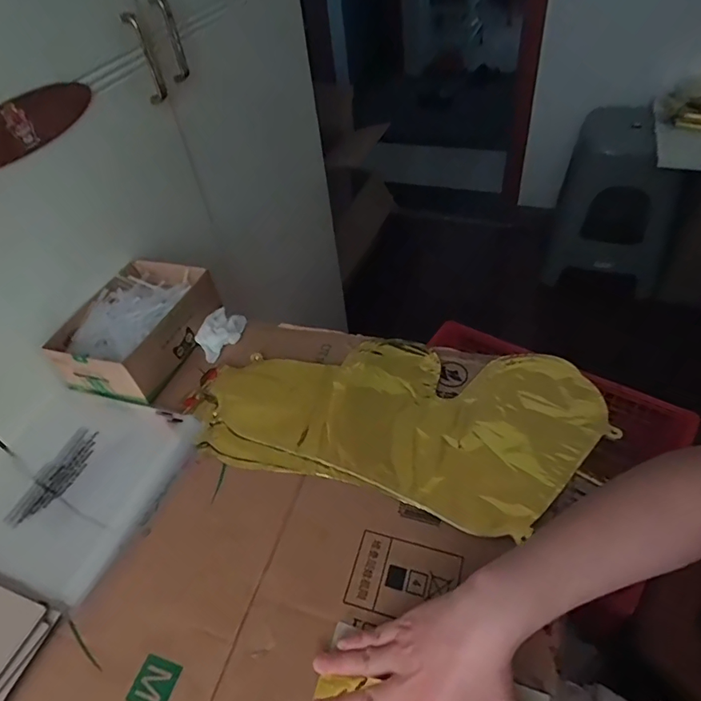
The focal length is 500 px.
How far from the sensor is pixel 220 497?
0.502 m

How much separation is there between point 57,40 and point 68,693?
76.2cm

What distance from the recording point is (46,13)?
64.2cm

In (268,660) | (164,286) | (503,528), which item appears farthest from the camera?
(164,286)

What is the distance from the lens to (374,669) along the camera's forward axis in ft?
1.229

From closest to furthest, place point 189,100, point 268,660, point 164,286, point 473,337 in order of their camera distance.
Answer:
point 268,660 → point 164,286 → point 473,337 → point 189,100

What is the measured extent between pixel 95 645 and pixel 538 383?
0.496 m

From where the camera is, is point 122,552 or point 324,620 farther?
point 122,552

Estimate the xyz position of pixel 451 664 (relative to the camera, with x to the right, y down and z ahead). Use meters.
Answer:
(0.068, 0.210, 0.332)

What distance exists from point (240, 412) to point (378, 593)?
0.248 meters

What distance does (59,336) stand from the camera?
0.607 metres

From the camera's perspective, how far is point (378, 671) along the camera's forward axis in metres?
0.374

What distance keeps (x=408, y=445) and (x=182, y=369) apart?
31.6cm

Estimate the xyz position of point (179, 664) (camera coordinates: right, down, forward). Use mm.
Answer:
(-138, 253, 400)

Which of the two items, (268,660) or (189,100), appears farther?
(189,100)

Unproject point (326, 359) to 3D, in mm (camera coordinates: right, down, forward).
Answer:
(-29, 11, 620)

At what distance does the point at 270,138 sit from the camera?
4.064 ft

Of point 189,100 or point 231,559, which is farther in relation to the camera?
point 189,100

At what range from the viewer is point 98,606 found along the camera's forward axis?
0.439 metres

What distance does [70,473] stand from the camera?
1.772 ft

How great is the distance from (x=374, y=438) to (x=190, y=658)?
24.8 centimetres

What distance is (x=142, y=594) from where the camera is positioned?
44.3 centimetres
